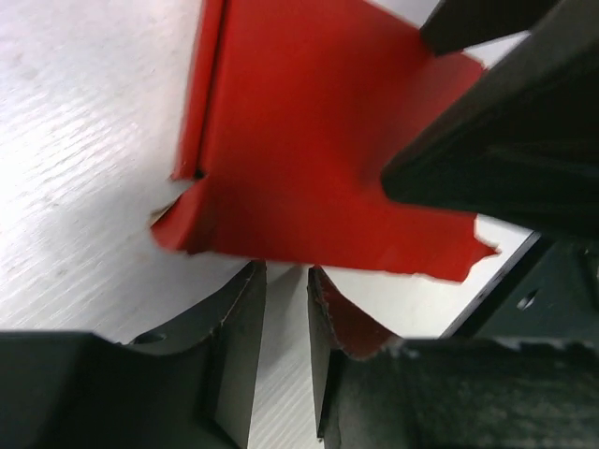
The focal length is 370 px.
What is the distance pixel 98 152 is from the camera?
12.3 centimetres

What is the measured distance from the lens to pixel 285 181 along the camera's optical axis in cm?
13.6

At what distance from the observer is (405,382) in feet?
0.103

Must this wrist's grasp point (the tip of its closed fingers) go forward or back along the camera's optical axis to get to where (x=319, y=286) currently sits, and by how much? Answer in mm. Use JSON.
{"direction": "back", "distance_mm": 37}

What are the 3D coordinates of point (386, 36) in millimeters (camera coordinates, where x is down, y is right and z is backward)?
(-77, 36, -147)

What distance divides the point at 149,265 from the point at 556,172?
0.126 metres

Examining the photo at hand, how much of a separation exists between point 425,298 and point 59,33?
7.57 inches

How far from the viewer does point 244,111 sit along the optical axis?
0.424ft

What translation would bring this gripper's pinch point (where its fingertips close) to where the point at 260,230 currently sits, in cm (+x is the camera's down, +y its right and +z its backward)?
(-1.6, -0.8, 1.5)

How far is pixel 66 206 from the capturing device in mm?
120

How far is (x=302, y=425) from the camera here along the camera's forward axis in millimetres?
168

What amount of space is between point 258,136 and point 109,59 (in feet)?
0.182

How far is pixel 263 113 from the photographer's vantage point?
13.1 centimetres

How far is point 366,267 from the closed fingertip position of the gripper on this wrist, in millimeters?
34

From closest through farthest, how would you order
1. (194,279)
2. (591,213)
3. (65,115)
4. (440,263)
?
(591,213), (65,115), (194,279), (440,263)

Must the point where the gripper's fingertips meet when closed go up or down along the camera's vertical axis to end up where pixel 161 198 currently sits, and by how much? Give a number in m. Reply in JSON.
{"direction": "up", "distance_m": 0.028}

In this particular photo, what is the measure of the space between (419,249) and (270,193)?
0.241ft

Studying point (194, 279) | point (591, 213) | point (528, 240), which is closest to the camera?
point (591, 213)

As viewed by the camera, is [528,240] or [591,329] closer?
[528,240]

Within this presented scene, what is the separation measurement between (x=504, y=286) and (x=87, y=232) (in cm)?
23.3

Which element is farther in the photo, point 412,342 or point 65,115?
point 65,115

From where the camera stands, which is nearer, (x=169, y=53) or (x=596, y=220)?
(x=596, y=220)

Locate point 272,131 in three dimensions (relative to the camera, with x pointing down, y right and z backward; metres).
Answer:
(-0.035, -0.009, -0.133)

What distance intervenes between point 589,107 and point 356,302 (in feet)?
0.411

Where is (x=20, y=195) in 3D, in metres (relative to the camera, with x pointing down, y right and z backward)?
(-0.010, -0.087, -0.115)

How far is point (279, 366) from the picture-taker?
0.160 meters

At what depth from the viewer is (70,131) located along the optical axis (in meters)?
0.119
